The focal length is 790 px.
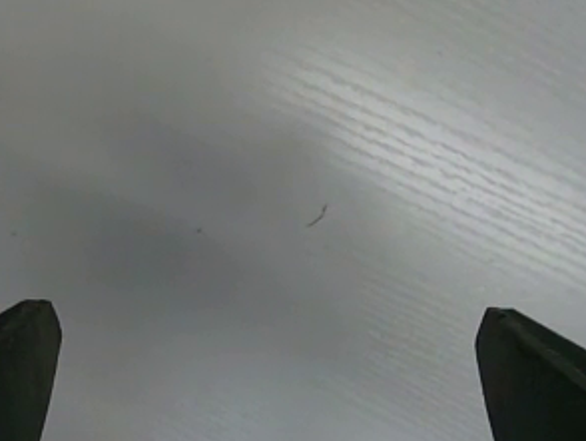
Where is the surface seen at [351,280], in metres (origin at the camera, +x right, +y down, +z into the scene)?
(0.025, 0.025, 0.332)

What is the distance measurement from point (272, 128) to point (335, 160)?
3.0cm

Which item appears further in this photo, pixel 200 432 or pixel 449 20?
pixel 200 432

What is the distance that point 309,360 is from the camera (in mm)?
337

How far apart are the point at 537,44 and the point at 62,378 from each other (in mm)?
244

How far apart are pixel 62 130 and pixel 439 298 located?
17.3 cm

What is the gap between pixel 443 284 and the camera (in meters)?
0.332

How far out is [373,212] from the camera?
329 millimetres

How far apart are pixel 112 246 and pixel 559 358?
24.8 cm

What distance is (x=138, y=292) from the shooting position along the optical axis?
0.334 meters

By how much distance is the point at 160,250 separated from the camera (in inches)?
13.08

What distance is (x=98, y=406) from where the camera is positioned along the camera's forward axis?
1.116 feet

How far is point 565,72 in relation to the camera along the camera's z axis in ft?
1.054

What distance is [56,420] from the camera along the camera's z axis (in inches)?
13.42

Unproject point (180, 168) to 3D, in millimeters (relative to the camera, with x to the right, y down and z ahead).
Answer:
(-47, -22, 328)

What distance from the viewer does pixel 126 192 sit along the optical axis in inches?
12.98

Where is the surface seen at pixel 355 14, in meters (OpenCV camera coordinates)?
(0.025, -0.084, 0.320)

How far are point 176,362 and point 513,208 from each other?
0.157 metres

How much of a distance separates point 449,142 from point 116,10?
0.148 m
